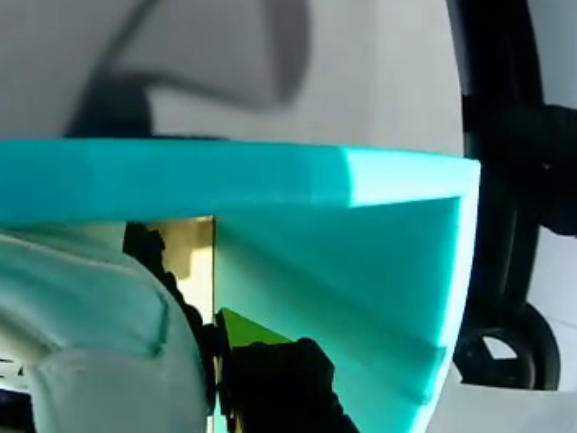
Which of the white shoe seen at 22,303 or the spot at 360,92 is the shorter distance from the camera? The white shoe seen at 22,303
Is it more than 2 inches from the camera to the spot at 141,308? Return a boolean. True
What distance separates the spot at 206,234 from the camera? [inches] 7 inches
